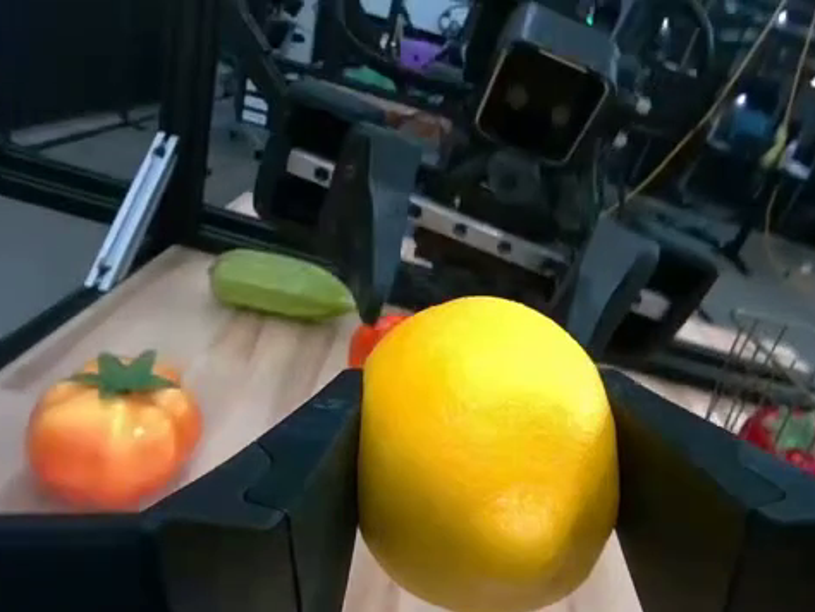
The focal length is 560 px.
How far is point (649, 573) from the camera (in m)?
0.08
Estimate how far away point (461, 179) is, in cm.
22.7
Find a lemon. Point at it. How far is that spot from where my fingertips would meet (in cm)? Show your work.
Where the fingertips would meet: pixel (495, 402), depth ~ 10.9 cm
Lemon: pixel (487, 451), depth ~ 8.0 cm
Forward = object depth - fingertip depth = 8.0 - 10.9 = -2.9 cm
Right of the fingertips ~ -0.4 cm
Down from the fingertips ~ 0.2 cm
Straight-line distance = sqrt(forward**2 + right**2 + down**2) = sqrt((-2.9)**2 + (-0.4)**2 + 0.2**2) = 2.9 cm
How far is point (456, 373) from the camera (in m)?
0.09
